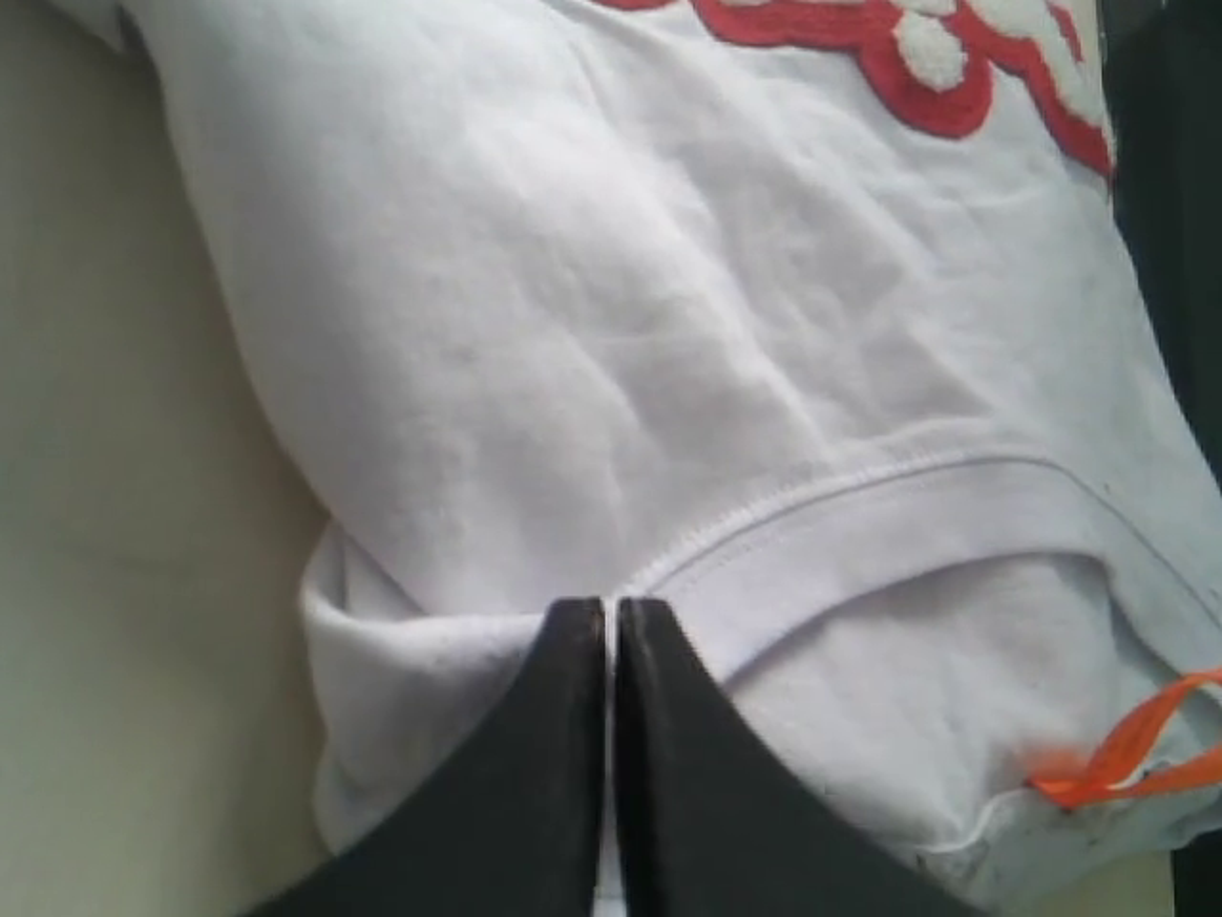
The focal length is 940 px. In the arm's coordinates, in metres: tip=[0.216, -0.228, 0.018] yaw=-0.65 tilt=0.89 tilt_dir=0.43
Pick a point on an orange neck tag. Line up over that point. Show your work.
Orange neck tag: pixel (1104, 778)
Spot straight below the gripper: (561, 680)
Gap right in the image ≈ 0.084 m
Gap up in the image ≈ -0.011 m
Image right, in the arm's axes = (cos(yaw), sin(yaw)) = (cos(-0.65), sin(-0.65)) = (0.796, -0.605)
Image up, in the arm's axes = (-sin(yaw), cos(yaw)) = (0.605, 0.796)
Move = gap right × image right + gap up × image up = 0.084 × (0.796, -0.605) + (-0.011) × (0.605, 0.796) = (0.060, -0.060) m
New position = tip + move = (0.216, -0.228) + (0.060, -0.060) = (0.276, -0.288) m
Length of the move = √(0.060² + (-0.060)²) = 0.085 m
Lined up already (within 0.02 m)? 0.085 ≥ 0.02, so no
